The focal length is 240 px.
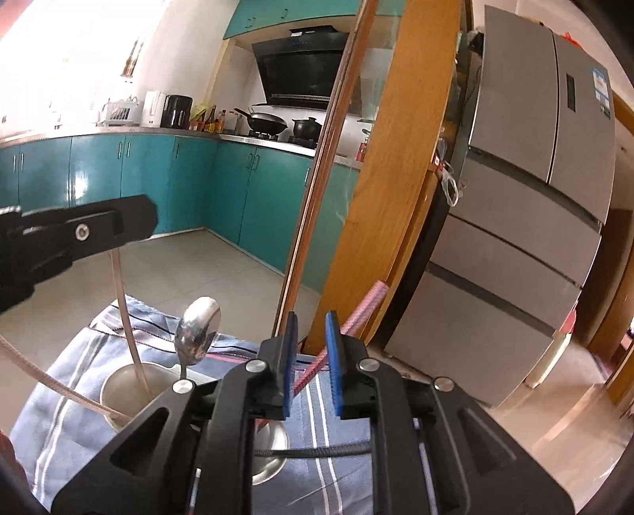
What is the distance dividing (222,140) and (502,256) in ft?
6.01

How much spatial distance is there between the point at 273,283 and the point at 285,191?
21.43 inches

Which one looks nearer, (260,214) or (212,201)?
(260,214)

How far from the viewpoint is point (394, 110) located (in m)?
0.59

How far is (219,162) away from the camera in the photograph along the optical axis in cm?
162.4

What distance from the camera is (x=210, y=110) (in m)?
1.76

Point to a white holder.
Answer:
(119, 388)

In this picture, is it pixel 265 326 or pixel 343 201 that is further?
pixel 265 326

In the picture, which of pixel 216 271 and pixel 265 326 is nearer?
pixel 265 326

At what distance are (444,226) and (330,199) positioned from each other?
45.0cm

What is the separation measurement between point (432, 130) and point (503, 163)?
1.231 ft

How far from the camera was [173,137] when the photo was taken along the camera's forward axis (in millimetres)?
1271

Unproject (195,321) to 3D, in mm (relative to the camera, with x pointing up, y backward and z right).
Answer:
(-46, -156, -84)

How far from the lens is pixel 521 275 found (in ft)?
2.22

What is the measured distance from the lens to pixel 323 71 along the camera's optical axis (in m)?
1.37

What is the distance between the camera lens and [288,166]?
1.33 meters

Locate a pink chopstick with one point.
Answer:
(363,309)

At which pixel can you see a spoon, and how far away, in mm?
(198,329), 155 mm

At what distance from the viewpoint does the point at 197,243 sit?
1631 millimetres

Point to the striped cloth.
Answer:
(60,428)

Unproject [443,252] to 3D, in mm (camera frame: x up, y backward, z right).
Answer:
(22, -847, 501)
